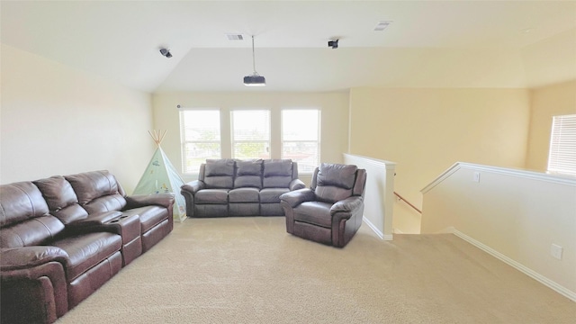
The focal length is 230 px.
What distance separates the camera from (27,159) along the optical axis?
8.83 feet

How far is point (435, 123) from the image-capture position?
17.5ft

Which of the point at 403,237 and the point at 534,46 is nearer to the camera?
the point at 403,237

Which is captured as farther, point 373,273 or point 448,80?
point 448,80

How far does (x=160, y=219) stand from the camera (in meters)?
3.23

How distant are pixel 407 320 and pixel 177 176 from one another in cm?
423

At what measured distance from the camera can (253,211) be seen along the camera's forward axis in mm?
4242

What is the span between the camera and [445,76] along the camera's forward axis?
489 cm

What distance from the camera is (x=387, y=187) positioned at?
3.23m

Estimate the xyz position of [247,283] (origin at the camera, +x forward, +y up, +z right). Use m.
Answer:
(2.28, -1.21, -0.40)

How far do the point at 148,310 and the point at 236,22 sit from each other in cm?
350

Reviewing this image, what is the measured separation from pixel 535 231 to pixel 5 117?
575 cm

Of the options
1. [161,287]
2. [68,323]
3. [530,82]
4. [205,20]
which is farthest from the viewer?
[530,82]

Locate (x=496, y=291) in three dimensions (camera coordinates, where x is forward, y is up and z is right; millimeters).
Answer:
(2174, -1224, 1975)

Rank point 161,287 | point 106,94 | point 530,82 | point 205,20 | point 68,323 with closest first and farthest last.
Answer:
point 68,323, point 161,287, point 205,20, point 106,94, point 530,82

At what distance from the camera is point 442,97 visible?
5262 mm

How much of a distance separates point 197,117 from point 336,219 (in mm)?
4222

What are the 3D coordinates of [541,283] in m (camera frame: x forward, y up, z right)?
(2.29, -1.22, 2.52)

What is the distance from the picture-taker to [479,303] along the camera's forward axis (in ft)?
6.56

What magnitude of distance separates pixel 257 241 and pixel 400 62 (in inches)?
168

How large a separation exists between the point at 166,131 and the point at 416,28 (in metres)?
5.12

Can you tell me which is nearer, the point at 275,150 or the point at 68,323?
the point at 68,323

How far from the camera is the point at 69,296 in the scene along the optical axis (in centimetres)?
191
